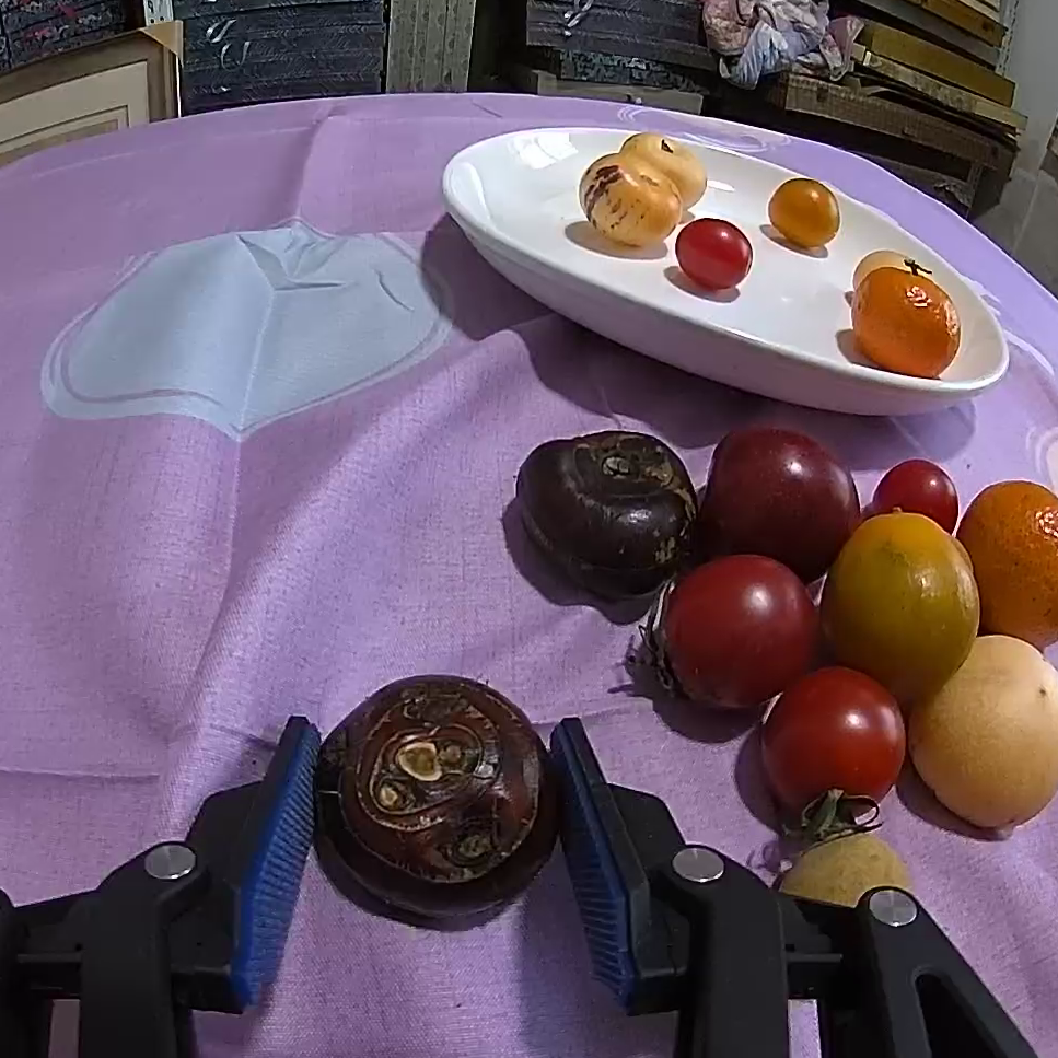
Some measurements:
Where would you grab the white plate at pixel <776, 350>, its right or left side, to pull it in toward the middle of the image? Left.
If the dark brown fruit at pixel <436, 779> and the orange-brown fruit at pixel <1013, 523> traded places, would the dark brown fruit at pixel <436, 779> then be on the left or right of the orange-brown fruit at pixel <1013, 523> in the photo? Right.
If the robot grabbed at the view's centre and missed the white plate at pixel <776, 350>, which way should the next attempt move, left or right? Right.
Would shifting the orange-brown fruit at pixel <1013, 523> to the left, in the camera's view, reduce its clearance from the dark brown fruit at pixel <436, 779>? Yes.
